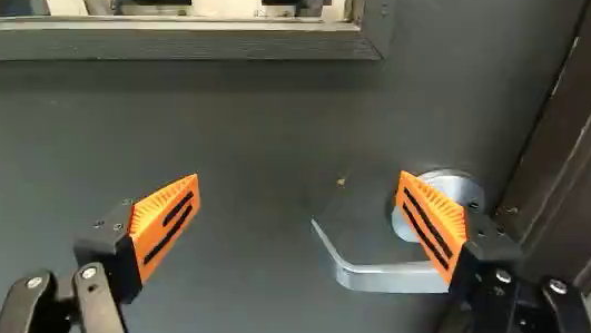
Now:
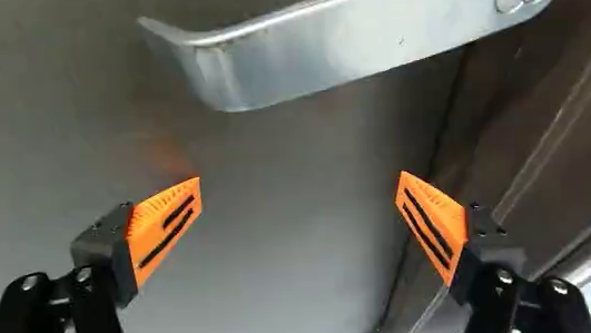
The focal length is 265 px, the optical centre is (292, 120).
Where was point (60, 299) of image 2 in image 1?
on the gripper
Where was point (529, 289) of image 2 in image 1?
on the gripper
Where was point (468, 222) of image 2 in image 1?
on the gripper
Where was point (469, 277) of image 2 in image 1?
on the gripper
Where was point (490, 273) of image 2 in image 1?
on the gripper
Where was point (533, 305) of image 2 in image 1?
on the gripper
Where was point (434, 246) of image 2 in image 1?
on the gripper
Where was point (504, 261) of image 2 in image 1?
on the gripper
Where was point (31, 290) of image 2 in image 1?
on the gripper
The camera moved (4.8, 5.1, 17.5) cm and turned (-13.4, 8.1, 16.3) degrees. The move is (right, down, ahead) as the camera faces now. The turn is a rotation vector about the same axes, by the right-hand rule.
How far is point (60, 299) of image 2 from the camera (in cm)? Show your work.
Same point in image 1: it moves with the camera, so can't triangulate
Depth ≈ 10.0 cm
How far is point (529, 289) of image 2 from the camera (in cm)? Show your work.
Same point in image 1: it moves with the camera, so can't triangulate
Depth ≈ 10.1 cm
